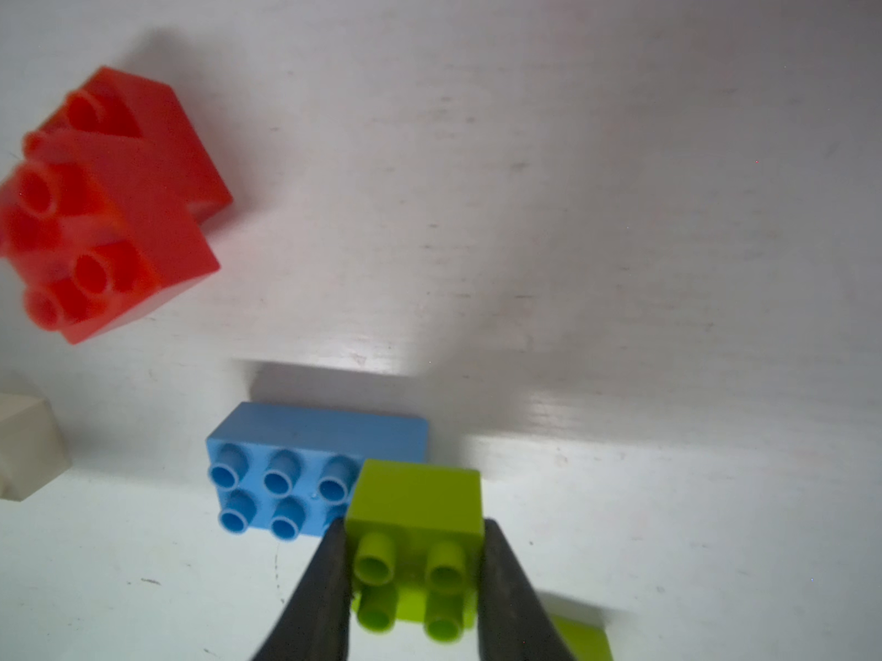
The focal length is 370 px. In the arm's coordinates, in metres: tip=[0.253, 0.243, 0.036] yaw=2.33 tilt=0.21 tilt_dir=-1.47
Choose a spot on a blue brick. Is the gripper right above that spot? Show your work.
Blue brick: at (274, 448)
Where the gripper would land: (410, 540)
Gap right in the picture ~ -0.040 m
Gap up in the picture ~ 0.015 m
Picture right, in the arm's axes = (cos(yaw), sin(yaw)) = (cos(2.33), sin(2.33)) = (-0.688, 0.725)
Picture up, in the arm's axes = (-sin(yaw), cos(yaw)) = (-0.725, -0.688)
Move = gap right * picture right + gap up * picture up = -0.040 * (-0.688, 0.725) + 0.015 * (-0.725, -0.688) = (0.017, -0.039) m
Target = tip + move = (0.253, 0.243) + (0.017, -0.039) = (0.270, 0.204) m
Length of the move = sqrt(0.017**2 + (-0.039)**2) = 0.043 m
Lined up (within 0.02 m)? 0.043 >= 0.02, so no
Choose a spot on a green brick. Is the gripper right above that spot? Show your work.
Green brick: at (414, 517)
Where the gripper would land: (410, 540)
Gap right in the picture ~ 0.002 m
Gap up in the picture ~ 0.016 m
Picture right, in the arm's axes = (cos(yaw), sin(yaw)) = (cos(2.33), sin(2.33)) = (-0.688, 0.725)
Picture up, in the arm's axes = (-sin(yaw), cos(yaw)) = (-0.725, -0.688)
Move = gap right * picture right + gap up * picture up = 0.002 * (-0.688, 0.725) + 0.016 * (-0.725, -0.688) = (-0.013, -0.010) m
Target = tip + move = (0.253, 0.243) + (-0.013, -0.010) = (0.240, 0.233) m
Length of the move = sqrt((-0.013)**2 + (-0.010)**2) = 0.016 m
Lined up (within 0.02 m)? 0.016 < 0.02, so yes
